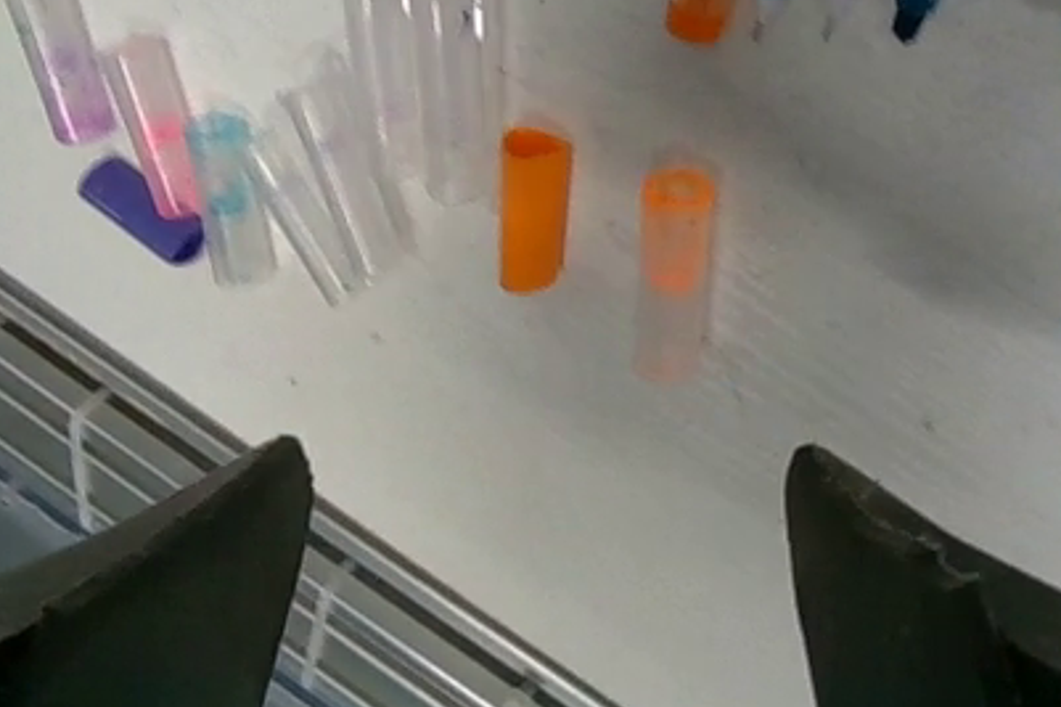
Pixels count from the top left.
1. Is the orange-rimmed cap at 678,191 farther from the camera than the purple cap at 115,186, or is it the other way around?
the purple cap
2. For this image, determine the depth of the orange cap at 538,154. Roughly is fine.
19 cm
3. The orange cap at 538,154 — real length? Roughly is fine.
3 cm
